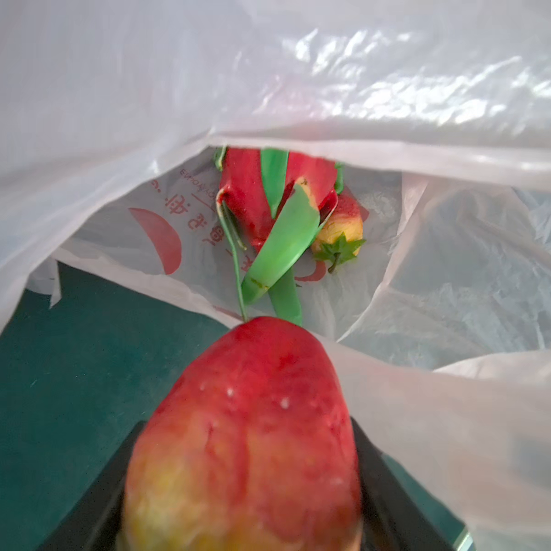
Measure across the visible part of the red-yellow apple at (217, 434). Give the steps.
Physical span ≈ 5.2 cm
Opposite edges: (141, 434), (353, 434)
Apparent span = 353 - 141 = 212 px
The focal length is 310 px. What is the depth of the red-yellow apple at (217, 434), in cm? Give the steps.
Depth = focal length * physical span / apparent span = 310 * 5.2 / 212 = 7.6 cm
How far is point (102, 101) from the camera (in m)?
0.07
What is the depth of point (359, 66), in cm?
6.0
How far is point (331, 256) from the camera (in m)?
0.27
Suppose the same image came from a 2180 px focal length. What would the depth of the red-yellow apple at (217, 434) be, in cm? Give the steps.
Depth = focal length * physical span / apparent span = 2180 * 5.2 / 212 = 53.5 cm
